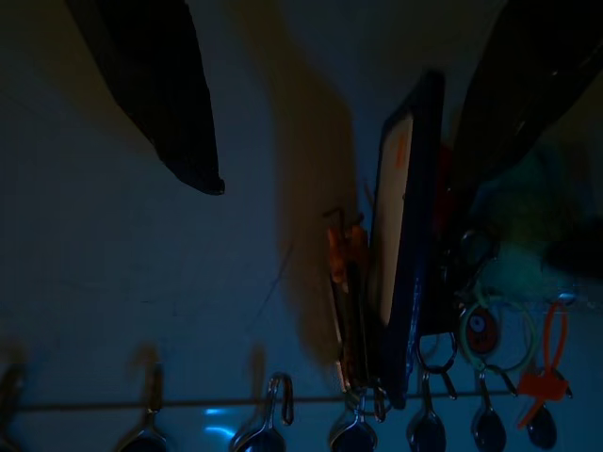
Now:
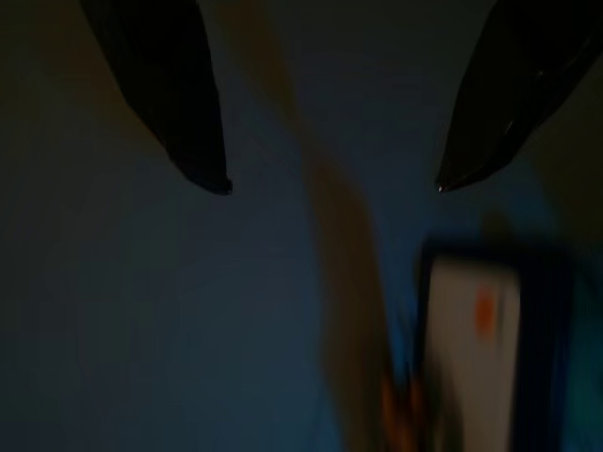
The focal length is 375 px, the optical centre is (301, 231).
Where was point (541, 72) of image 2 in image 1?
on the gripper
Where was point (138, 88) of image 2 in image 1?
on the gripper
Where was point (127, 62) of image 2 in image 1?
on the gripper
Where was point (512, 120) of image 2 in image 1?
on the gripper
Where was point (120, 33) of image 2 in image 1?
on the gripper
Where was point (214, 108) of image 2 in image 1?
on the gripper
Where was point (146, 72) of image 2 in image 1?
on the gripper
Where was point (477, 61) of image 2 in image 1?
on the gripper
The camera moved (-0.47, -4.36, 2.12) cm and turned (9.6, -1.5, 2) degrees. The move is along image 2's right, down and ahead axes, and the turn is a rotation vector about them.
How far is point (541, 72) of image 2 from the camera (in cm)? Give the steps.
Same point in image 1: it moves with the camera, so can't triangulate
Estimated depth ~ 6.5 cm
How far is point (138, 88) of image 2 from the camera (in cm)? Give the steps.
Same point in image 1: it moves with the camera, so can't triangulate
Estimated depth ~ 6.9 cm
